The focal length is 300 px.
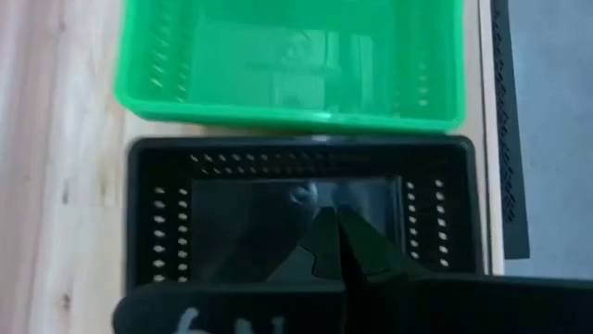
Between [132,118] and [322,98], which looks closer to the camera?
[322,98]

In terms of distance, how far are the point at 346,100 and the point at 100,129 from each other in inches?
7.41

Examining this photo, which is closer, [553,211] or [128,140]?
[128,140]

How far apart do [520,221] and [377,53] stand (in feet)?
1.714

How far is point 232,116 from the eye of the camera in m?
0.126

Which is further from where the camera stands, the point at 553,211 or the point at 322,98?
the point at 553,211

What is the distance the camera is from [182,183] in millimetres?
162

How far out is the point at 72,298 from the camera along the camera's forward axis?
21.5 centimetres

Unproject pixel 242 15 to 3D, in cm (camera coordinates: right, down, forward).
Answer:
(-3.9, -10.3, 20.2)

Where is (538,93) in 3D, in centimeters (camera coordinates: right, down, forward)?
(96.6, -30.1, 120.8)

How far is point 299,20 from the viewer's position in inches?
8.09

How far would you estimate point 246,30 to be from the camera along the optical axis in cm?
20.1

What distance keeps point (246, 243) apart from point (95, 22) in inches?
8.66

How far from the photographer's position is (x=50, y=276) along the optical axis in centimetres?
21.5

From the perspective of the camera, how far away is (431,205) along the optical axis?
0.535 feet

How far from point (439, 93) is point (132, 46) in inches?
5.64

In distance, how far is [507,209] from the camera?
0.546 m

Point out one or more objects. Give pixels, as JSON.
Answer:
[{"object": "black basket", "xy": [301, 209]}]
